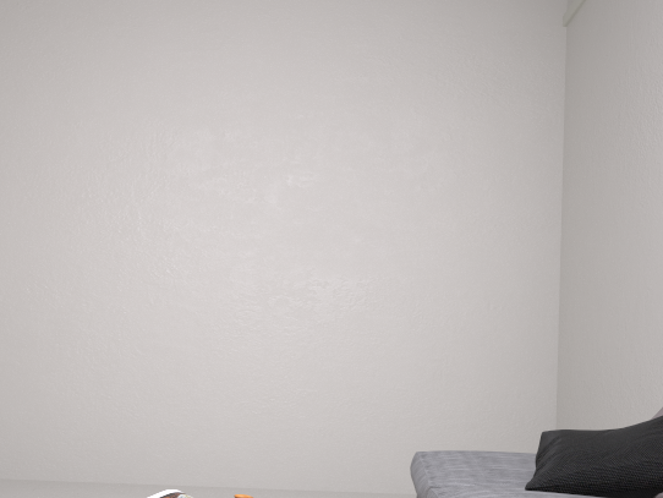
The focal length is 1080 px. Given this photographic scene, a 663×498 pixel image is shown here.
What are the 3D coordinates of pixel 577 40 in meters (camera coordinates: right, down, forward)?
(1.46, -1.23, 6.49)

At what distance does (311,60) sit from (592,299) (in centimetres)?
230

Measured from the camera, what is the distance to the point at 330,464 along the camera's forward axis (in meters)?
6.52

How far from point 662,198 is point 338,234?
7.87 ft

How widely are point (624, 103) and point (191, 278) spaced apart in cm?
276

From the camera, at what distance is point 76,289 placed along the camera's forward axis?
6.61 m

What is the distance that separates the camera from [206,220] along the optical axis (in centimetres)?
667

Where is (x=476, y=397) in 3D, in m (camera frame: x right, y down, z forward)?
(0.88, 0.90, 6.57)

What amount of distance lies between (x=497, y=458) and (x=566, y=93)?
13.0 feet

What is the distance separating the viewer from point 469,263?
6661mm

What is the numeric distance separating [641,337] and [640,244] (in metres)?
0.43

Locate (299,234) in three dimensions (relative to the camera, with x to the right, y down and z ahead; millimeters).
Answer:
(-200, -88, 6668)

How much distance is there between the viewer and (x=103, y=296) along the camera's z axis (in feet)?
21.7

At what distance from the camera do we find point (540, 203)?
22.0ft

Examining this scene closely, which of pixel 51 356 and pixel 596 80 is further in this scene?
pixel 51 356

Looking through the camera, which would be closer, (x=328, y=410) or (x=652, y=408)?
(x=652, y=408)

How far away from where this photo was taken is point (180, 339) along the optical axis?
21.6 feet

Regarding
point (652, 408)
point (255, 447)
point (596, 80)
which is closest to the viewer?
point (652, 408)

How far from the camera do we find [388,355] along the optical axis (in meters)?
6.60

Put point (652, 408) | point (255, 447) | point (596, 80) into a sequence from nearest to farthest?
1. point (652, 408)
2. point (596, 80)
3. point (255, 447)

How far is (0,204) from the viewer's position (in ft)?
21.9

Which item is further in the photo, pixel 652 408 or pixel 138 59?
pixel 138 59

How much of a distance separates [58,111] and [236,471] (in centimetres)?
247
